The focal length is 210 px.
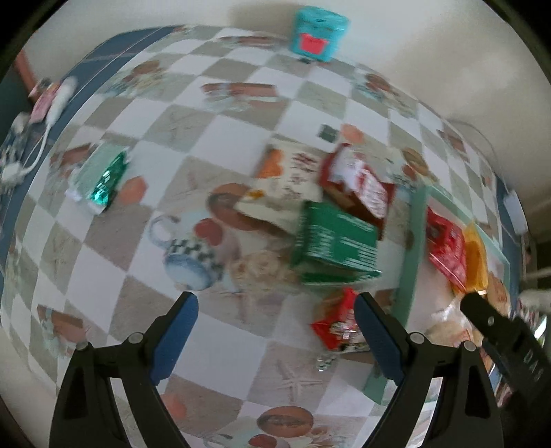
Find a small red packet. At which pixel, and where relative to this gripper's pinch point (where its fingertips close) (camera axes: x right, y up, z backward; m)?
(334, 324), offset (0.041, -0.024, 0.000)

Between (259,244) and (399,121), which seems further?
(399,121)

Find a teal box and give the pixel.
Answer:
(319, 34)

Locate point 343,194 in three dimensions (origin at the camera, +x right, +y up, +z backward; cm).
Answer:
(5.7, 3.6, -16.8)

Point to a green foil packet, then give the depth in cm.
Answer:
(103,179), 14.0 cm

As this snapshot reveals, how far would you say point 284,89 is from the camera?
8.77 inches

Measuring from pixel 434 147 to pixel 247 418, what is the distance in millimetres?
437

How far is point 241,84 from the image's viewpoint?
0.22 meters

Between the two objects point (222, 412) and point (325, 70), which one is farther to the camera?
point (325, 70)

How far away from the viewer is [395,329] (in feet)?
0.23

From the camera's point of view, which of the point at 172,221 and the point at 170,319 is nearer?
the point at 170,319

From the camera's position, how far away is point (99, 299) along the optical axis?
5.38 inches

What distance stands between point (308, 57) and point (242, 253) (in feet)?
1.11

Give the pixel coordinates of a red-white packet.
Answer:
(358, 183)

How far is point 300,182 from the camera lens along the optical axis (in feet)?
0.56

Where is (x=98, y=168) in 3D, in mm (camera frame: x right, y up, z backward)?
(-162, 63, -137)

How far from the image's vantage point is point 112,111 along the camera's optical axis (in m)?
0.18

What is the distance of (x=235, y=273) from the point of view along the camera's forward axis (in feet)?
0.54

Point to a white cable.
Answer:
[52,114]

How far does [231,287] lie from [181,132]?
165 millimetres

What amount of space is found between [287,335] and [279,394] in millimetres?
57

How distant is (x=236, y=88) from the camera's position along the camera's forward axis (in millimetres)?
213
